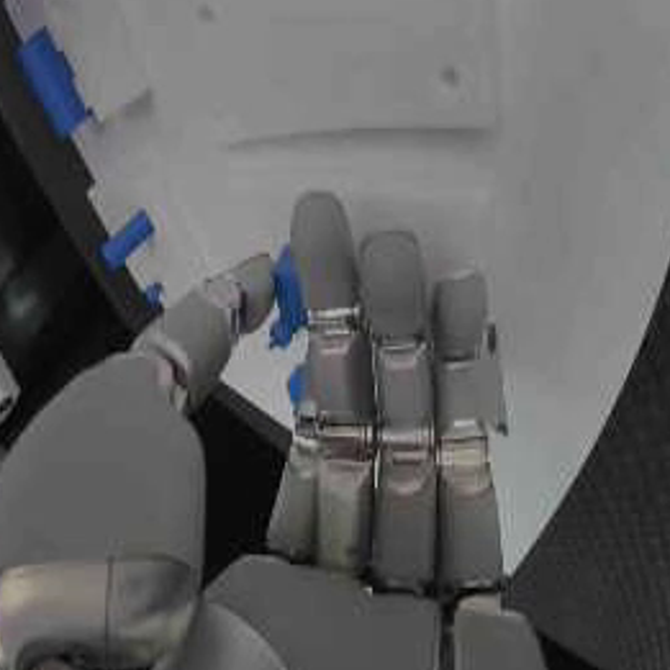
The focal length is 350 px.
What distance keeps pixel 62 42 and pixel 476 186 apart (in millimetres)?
224

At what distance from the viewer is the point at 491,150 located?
88mm

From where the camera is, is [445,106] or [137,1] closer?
[445,106]

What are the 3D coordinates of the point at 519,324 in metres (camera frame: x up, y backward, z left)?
(0.003, -0.114, -0.064)

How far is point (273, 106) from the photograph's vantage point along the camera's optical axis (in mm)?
112

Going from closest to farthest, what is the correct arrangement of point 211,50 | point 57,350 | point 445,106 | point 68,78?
point 445,106 → point 211,50 → point 68,78 → point 57,350

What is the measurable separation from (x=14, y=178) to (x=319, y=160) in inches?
24.87

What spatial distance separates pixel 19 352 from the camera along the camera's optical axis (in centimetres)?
50.9

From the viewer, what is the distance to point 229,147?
14.4 centimetres

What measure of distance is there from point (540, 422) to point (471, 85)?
10.5 cm

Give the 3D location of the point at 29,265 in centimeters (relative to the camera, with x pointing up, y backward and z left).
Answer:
(11.6, -48.1, 55.8)

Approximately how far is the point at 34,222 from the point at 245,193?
593 millimetres

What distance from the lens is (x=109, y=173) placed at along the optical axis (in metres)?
0.234

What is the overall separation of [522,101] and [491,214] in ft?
0.094

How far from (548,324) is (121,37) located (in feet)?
0.664

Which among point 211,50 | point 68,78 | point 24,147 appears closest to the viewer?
point 211,50

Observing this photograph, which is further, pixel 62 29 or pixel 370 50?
pixel 62 29

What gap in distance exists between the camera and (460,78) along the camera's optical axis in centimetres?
7.6

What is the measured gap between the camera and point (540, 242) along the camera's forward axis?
0.094m

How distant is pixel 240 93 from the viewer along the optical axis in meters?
0.116

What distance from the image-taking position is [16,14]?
157 mm

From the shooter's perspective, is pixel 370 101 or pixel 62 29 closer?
pixel 370 101

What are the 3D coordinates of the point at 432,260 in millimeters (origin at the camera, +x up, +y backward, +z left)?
(20, -119, -34)
